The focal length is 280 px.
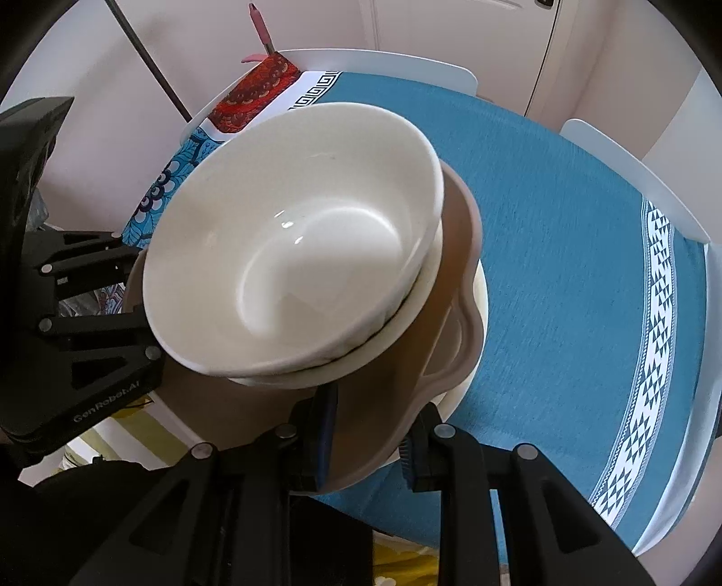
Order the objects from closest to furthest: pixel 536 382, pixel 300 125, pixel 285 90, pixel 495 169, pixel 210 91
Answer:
pixel 300 125
pixel 536 382
pixel 495 169
pixel 285 90
pixel 210 91

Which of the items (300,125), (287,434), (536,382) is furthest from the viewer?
(536,382)

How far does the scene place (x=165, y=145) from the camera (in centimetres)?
46.4

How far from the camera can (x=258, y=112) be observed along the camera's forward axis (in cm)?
23.4

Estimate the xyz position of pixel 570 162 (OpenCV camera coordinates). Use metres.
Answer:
(0.189, -0.130, 0.170)

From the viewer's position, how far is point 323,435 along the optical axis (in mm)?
77

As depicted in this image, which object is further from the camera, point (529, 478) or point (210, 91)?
point (210, 91)

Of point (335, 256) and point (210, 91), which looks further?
point (210, 91)

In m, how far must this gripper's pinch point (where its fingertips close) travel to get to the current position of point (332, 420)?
0.05

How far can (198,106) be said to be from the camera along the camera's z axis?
474mm

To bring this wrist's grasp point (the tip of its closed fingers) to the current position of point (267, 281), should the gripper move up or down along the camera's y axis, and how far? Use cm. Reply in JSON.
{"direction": "up", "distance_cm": 4.9}

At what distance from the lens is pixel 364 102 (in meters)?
0.21

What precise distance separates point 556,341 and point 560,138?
0.20 m

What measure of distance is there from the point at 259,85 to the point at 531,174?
30.6cm

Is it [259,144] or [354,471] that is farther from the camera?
[259,144]

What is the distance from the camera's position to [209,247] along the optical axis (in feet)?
0.39

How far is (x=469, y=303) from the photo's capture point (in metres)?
0.08

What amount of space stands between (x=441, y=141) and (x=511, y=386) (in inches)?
7.30

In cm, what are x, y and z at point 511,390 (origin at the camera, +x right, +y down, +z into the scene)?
(8.4, 4.7, 13.2)

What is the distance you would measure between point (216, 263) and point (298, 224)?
0.05 m

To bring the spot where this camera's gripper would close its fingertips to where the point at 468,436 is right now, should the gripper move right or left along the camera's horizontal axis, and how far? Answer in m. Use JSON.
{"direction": "right", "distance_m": 0.031}

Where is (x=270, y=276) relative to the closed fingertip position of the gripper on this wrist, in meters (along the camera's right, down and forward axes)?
(-0.045, -0.051, 0.003)

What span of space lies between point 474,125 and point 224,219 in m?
0.21

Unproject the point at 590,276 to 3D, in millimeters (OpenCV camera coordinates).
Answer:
(160, -21, 143)

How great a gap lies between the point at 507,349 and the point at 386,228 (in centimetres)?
9.4

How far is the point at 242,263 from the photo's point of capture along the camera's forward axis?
133 mm

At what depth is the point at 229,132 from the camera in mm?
232
